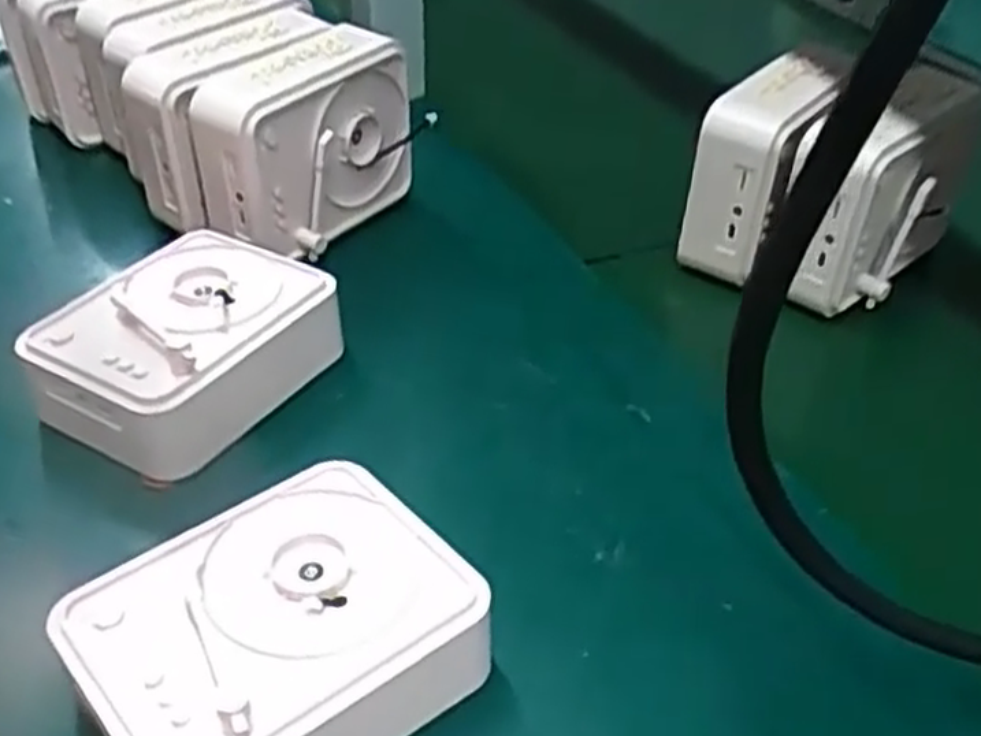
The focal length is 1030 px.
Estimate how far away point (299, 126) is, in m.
0.553
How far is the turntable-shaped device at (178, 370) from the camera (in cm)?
48.5
